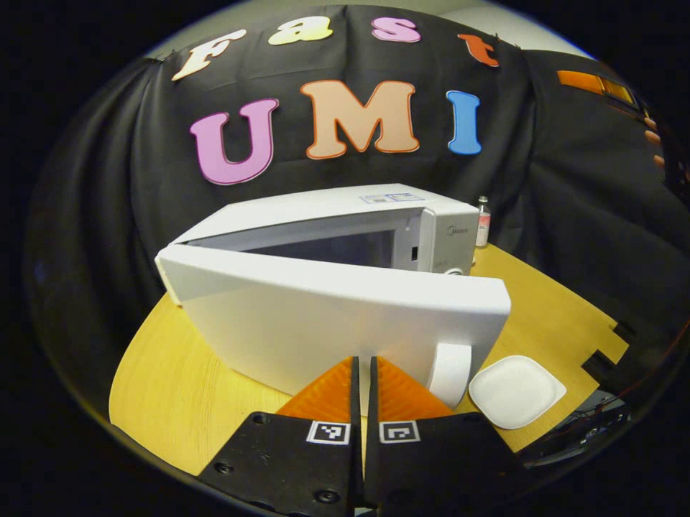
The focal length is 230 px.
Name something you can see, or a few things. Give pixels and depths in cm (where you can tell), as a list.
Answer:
- microwave oven [308, 237]: 26.8 cm
- wooden table [180, 387]
- small bottle [483, 222]
- white square dish [517, 391]: 20.4 cm

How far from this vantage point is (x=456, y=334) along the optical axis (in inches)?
4.50

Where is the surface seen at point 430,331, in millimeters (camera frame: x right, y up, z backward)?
(48, -48, -119)

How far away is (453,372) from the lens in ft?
0.35

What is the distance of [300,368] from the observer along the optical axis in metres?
0.20

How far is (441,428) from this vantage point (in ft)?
0.19

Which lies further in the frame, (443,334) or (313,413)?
(443,334)

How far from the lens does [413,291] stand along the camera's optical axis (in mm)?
118

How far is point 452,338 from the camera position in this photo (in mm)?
117

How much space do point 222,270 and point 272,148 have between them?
0.58 metres

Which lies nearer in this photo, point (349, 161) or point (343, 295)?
point (343, 295)

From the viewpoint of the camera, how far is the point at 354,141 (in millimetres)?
598

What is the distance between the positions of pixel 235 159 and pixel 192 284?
1.867 ft

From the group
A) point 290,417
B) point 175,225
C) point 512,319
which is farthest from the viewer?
point 175,225

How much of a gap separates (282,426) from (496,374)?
33.0 centimetres

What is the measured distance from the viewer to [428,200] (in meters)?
0.30

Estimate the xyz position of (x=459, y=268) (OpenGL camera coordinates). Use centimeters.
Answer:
(16.2, -1.6, -29.6)

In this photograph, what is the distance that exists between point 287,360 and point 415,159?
28.03 inches
